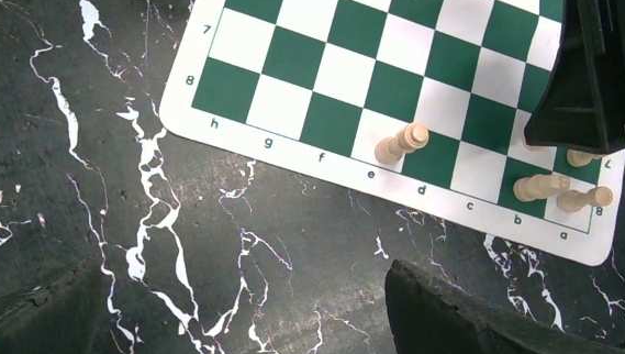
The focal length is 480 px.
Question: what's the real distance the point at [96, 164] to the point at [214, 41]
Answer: 11.3 centimetres.

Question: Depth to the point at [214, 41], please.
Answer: 31.8 centimetres.

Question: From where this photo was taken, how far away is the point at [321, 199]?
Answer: 31.9 centimetres.

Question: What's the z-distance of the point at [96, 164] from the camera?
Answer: 28.4 centimetres.

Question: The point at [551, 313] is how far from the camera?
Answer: 35.0 centimetres.

